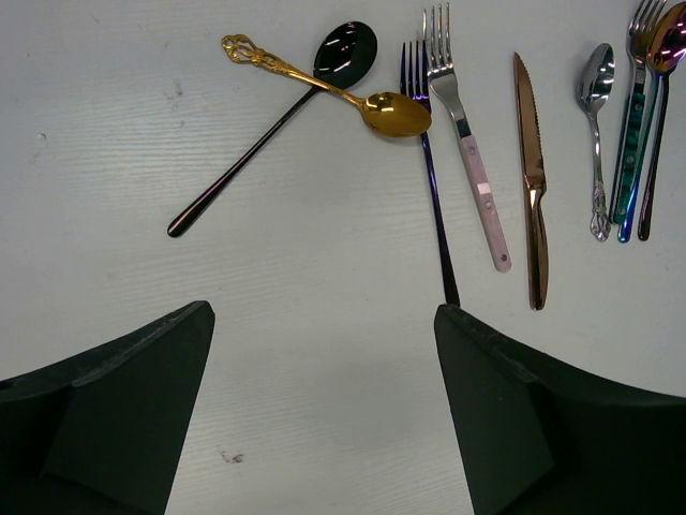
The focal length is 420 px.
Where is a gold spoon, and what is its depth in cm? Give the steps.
Location: (393, 115)
Edge pixels: (226, 52), (428, 128)
Size in pixels = sqrt((428 - 226)^2 + (128 - 52)^2) = 216 px
Actual size: about 15.8 cm
Distance from the camera = focal length * actual size / size in pixels = 420 * 15.8 / 216 = 30.7 cm
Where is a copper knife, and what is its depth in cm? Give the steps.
Location: (530, 134)
Edge pixels: (526, 69), (542, 308)
Size in pixels = sqrt((542 - 526)^2 + (308 - 69)^2) = 240 px
Actual size: about 20.1 cm
Distance from the camera = focal length * actual size / size in pixels = 420 * 20.1 / 240 = 35.2 cm
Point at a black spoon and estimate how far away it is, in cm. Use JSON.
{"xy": [346, 54], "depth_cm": 30.0}
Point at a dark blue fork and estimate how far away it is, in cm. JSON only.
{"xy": [413, 77], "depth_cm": 32.6}
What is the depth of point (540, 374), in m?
0.083
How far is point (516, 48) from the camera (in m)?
0.346
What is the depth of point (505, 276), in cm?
35.2
